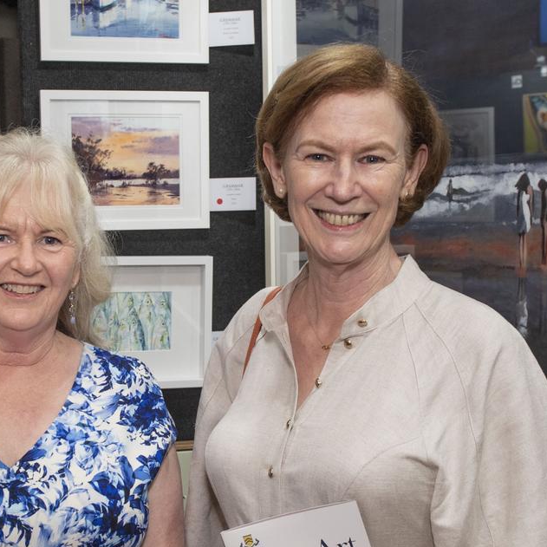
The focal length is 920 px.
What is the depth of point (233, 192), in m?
2.922
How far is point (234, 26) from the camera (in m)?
2.855
